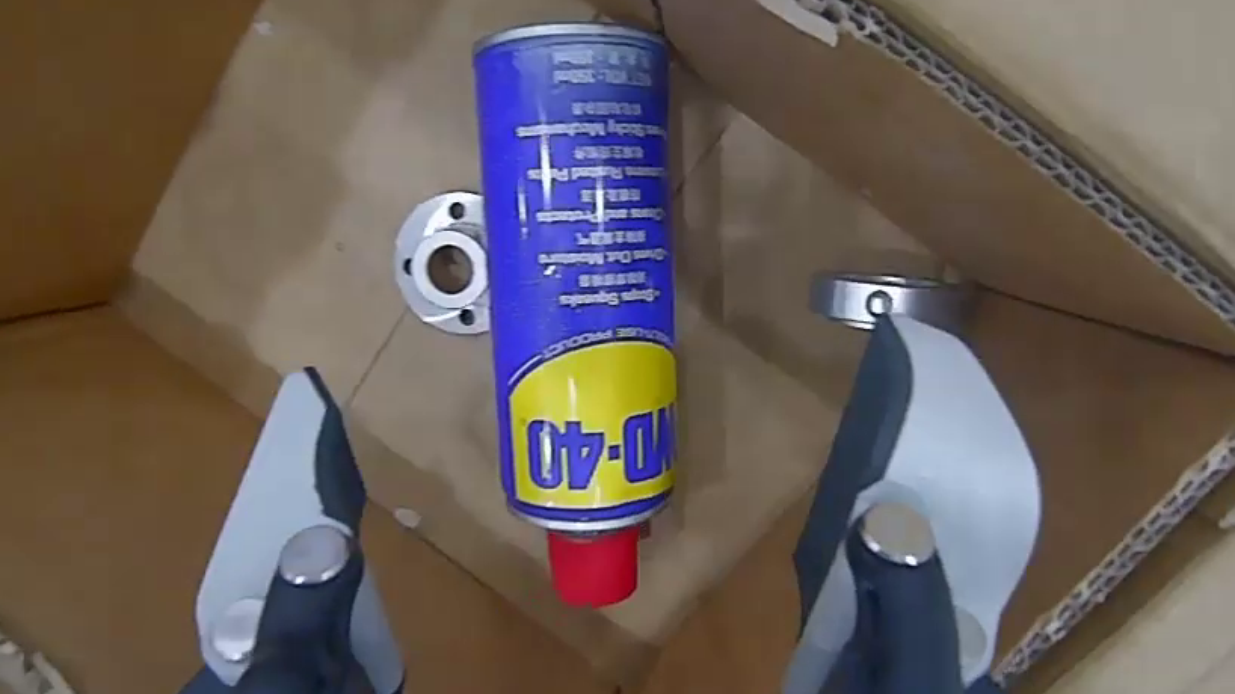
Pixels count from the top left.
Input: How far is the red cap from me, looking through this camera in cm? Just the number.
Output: 25.7
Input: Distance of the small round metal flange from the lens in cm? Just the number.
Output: 29.4
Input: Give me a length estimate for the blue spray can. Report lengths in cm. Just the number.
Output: 19.7
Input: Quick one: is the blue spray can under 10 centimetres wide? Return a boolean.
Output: True
